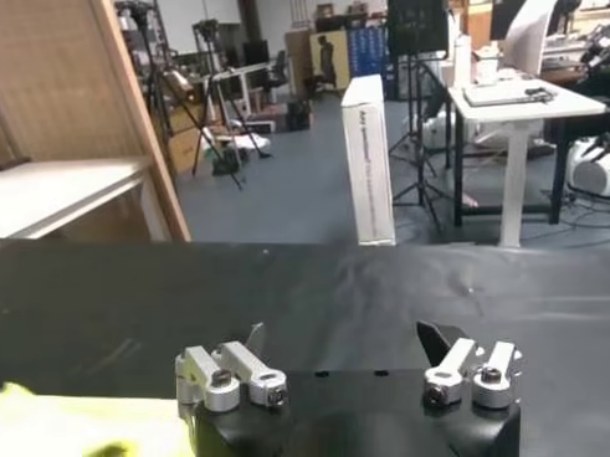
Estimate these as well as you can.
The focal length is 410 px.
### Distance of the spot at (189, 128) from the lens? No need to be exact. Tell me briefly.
Depth: 13 ft.

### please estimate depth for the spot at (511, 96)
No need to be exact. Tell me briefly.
Looks like 4 ft.

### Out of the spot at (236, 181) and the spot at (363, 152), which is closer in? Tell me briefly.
The spot at (363, 152).

